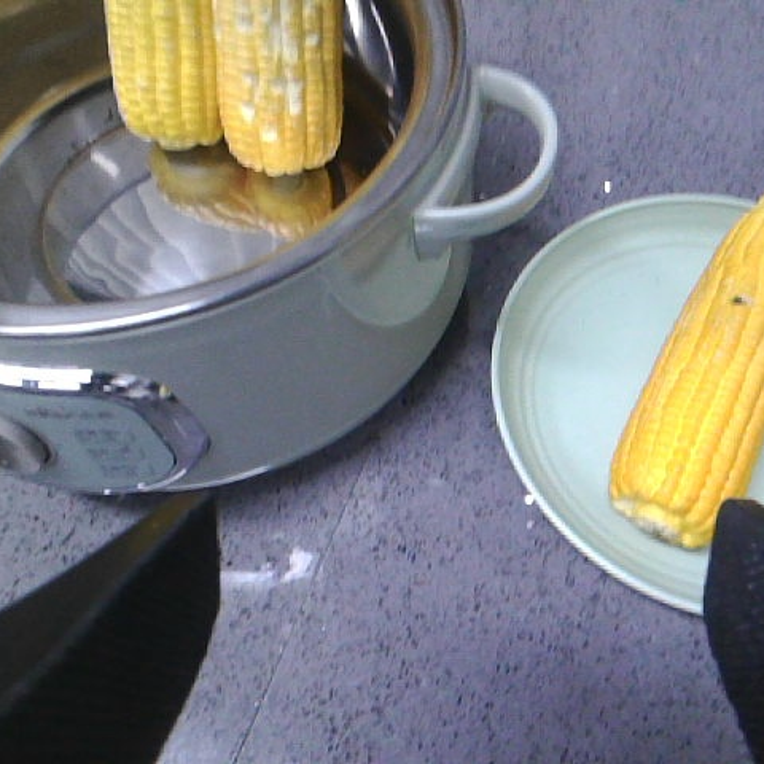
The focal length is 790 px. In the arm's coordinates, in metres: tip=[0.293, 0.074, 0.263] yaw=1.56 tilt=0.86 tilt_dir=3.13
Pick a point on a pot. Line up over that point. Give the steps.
Pot: pixel (155, 346)
Where the gripper would land: (460, 689)
Offset right in the picture ≈ -0.091 m
Offset up in the picture ≈ 0.079 m
Picture right, in the arm's axes = (cos(yaw), sin(yaw)) = (cos(1.56), sin(1.56)) = (0.011, 1.000)
Picture up, in the arm's axes = (-sin(yaw), cos(yaw)) = (-1.000, 0.011)
Move = offset right * picture right + offset up * picture up = -0.091 * (0.011, 1.000) + 0.079 * (-1.000, 0.011) = (-0.080, -0.090) m
Goal = tip + move = (0.293, 0.074) + (-0.080, -0.090) = (0.213, -0.016) m
Length of the move = sqrt((-0.080)^2 + (-0.090)^2) = 0.120 m
Lined up to begin with (within 0.02 m)? 0.120 >= 0.02, so no
